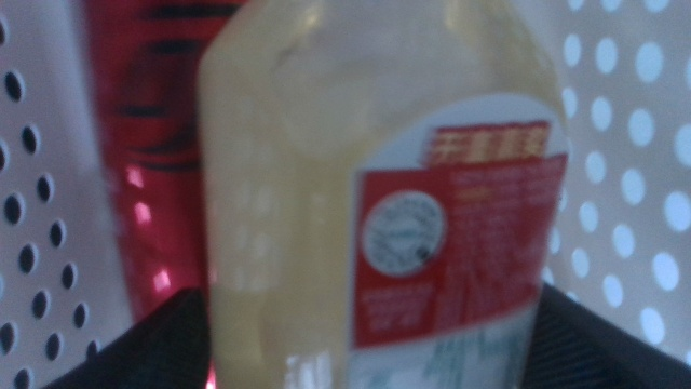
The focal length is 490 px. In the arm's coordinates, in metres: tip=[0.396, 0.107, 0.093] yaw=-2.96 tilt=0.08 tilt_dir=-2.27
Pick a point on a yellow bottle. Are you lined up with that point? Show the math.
Yellow bottle: at (339, 80)
Going straight down, the gripper lands at: (361, 321)
Gap right in the picture ≈ -0.001 m
Gap up in the picture ≈ 0.054 m
Picture right, in the arm's axes = (cos(yaw), sin(yaw)) = (cos(-2.96), sin(-2.96)) = (-0.984, -0.181)
Picture up, in the arm's axes = (-sin(yaw), cos(yaw)) = (0.181, -0.984)
Move = gap right * picture right + gap up * picture up = -0.001 * (-0.984, -0.181) + 0.054 * (0.181, -0.984) = (0.011, -0.053) m
Goal = tip + move = (0.396, 0.107) + (0.011, -0.053) = (0.407, 0.054) m
Distance to move = sqrt(0.011^2 + (-0.053)^2) = 0.054 m
Lined up (within 0.02 m)? 0.054 >= 0.02, so no
